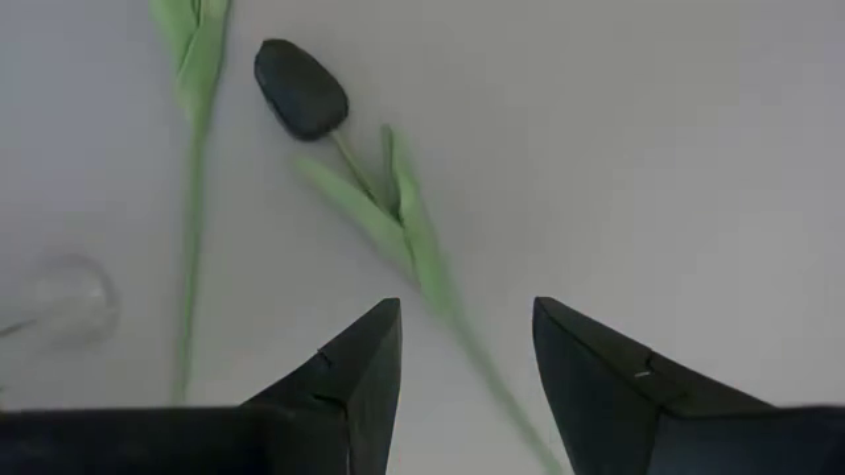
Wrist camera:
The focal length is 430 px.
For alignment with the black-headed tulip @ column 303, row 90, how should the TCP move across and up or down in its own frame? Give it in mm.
65 mm left, 51 mm up
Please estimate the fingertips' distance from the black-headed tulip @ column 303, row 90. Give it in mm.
roughly 133 mm
